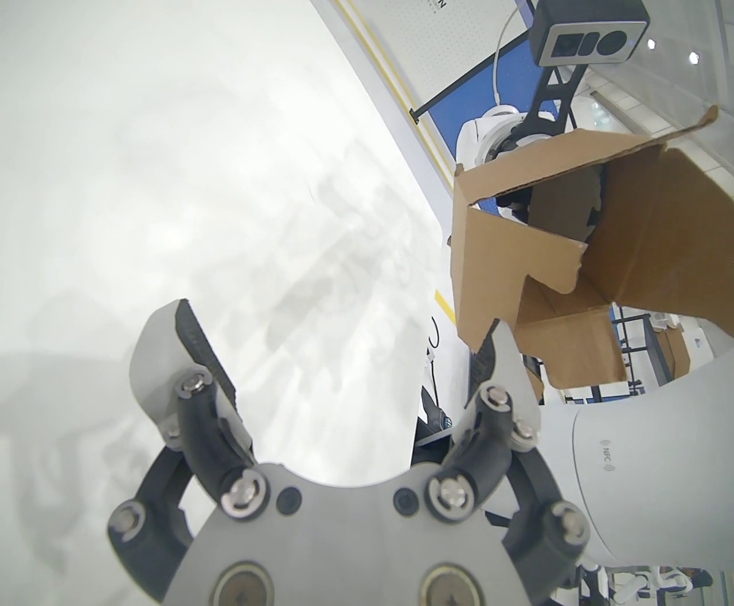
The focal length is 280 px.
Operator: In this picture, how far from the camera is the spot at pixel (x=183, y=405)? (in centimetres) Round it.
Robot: 7 centimetres or so.
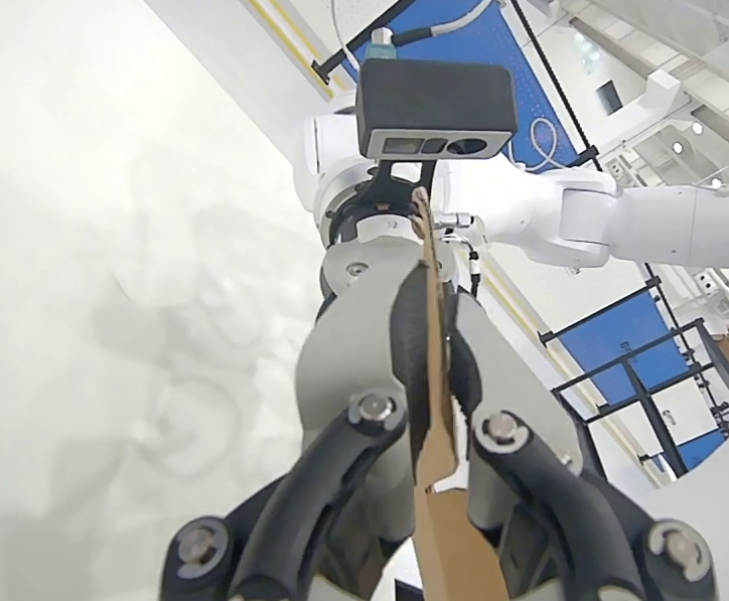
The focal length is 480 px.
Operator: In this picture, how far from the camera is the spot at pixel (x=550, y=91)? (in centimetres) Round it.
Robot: 284 centimetres or so.
